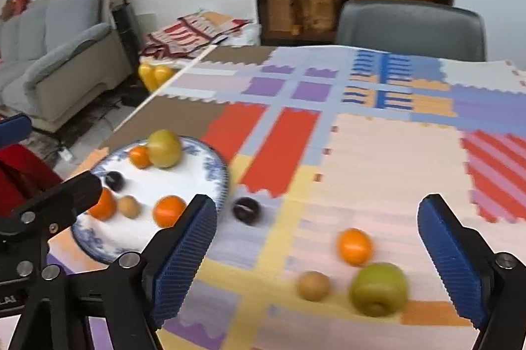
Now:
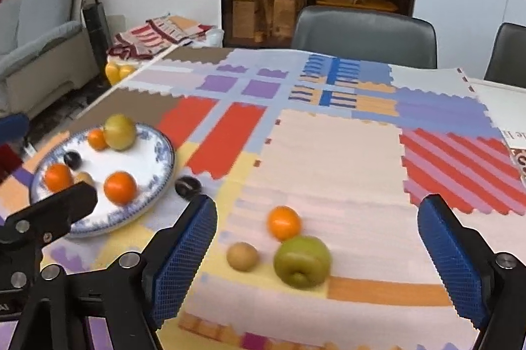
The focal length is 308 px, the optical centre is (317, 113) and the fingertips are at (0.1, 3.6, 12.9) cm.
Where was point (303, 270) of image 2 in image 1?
[382, 301]
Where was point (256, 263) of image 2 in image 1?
[328, 291]
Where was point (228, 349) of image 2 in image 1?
out of view
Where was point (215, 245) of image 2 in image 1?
[280, 272]
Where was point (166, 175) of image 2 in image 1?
[221, 196]
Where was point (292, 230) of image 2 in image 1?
[363, 253]
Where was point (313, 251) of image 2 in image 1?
[393, 281]
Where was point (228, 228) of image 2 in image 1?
[294, 253]
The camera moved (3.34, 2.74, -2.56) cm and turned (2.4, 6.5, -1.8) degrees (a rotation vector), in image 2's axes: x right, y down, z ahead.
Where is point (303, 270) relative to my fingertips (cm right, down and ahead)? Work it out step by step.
Match in image 1: (382, 301)
Lens distortion: too large to triangulate
Depth: about 22.2 cm
Right of the camera: about -1.1 cm
Down from the camera: about 12.6 cm
Offset = (right, down, depth) - fingertips = (-1.1, 12.6, 22.2) - (0.1, 3.6, 12.9) = (-1.2, 9.0, 9.3) cm
Is that point where the fingertips would close? no
